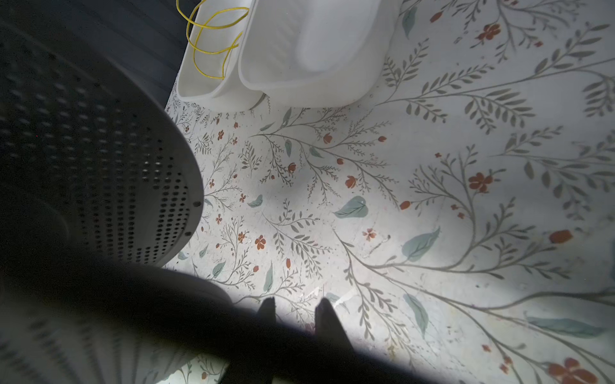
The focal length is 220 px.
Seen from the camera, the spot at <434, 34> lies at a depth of 19.4cm.
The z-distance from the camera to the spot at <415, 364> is 15.3cm.
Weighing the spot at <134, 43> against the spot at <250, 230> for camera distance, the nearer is the spot at <250, 230>.
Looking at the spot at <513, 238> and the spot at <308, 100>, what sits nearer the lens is the spot at <513, 238>.
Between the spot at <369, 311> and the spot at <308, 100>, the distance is 19.4cm.
